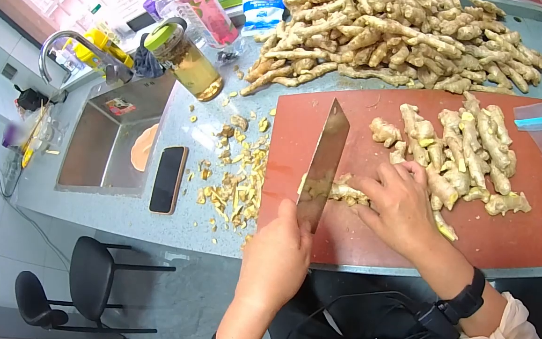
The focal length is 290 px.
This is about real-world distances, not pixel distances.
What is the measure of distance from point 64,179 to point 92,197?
13.79 inches

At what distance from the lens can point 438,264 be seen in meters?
0.292

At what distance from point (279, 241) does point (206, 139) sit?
1.166ft

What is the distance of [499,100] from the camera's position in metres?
0.369

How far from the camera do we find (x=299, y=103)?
51.7cm

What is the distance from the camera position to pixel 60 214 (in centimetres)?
79.5

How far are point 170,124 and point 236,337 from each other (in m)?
0.533

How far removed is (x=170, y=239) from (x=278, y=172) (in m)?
0.260

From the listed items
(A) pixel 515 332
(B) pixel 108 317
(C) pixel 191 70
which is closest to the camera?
(A) pixel 515 332

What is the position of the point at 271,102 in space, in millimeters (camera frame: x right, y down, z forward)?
(-1, -133, 561)

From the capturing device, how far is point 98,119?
3.346 feet

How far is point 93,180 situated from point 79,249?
2.238 ft

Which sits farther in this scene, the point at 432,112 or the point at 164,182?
the point at 164,182

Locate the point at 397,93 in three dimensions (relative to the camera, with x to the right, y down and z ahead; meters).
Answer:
(0.213, -0.136, 0.450)

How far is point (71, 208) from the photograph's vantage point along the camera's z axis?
76.5 cm

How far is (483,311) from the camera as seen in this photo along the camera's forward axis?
250 millimetres

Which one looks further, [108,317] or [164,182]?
[108,317]

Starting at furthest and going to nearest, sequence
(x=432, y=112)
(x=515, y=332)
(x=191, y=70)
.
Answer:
(x=191, y=70) → (x=432, y=112) → (x=515, y=332)

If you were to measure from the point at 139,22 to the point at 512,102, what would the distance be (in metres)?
1.165

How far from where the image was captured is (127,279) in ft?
5.157

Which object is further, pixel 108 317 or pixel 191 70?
pixel 108 317

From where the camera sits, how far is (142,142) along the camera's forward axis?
93.2 centimetres

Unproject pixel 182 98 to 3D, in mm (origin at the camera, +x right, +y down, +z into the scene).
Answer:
(-223, -179, 682)
